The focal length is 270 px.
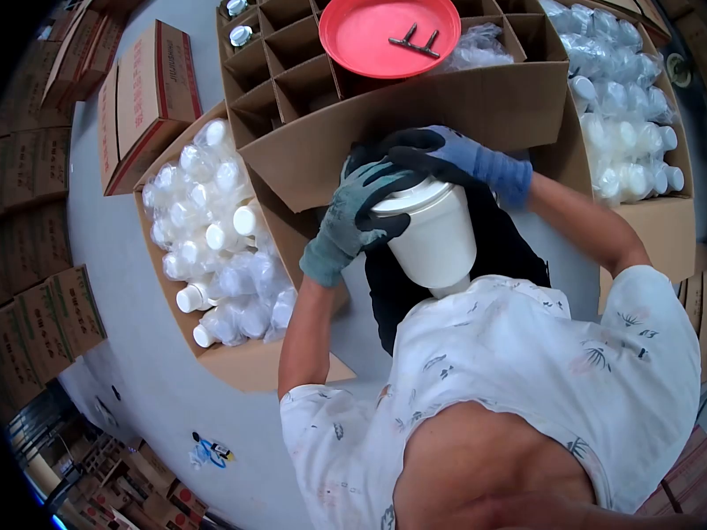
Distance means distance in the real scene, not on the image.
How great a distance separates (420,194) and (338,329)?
2.471 ft

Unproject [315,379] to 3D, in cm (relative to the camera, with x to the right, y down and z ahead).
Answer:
(-5.6, 16.0, 35.7)

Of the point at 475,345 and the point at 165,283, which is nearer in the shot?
the point at 475,345

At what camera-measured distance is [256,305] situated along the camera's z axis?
0.763 meters

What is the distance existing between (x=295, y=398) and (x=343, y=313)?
622 mm

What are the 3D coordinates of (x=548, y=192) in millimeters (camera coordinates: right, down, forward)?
(207, -79, 228)

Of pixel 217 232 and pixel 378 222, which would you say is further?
pixel 217 232

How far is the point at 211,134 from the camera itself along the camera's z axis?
2.002 ft

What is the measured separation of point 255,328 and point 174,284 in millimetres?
358

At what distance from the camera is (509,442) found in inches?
5.20

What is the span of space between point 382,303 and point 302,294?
0.746ft

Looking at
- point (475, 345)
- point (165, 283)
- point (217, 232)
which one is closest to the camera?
point (475, 345)

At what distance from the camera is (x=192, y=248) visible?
0.725 metres

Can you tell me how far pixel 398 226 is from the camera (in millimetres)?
259

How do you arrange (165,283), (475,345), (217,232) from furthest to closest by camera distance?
1. (165,283)
2. (217,232)
3. (475,345)

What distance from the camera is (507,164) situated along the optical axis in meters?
0.234

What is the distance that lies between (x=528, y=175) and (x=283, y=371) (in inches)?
15.20

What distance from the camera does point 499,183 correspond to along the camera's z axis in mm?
244

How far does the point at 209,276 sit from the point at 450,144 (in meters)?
0.754

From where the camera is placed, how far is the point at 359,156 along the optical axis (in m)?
0.340

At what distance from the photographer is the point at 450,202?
281 mm

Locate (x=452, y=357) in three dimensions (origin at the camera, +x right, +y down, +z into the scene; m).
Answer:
(0.095, 0.091, 0.240)
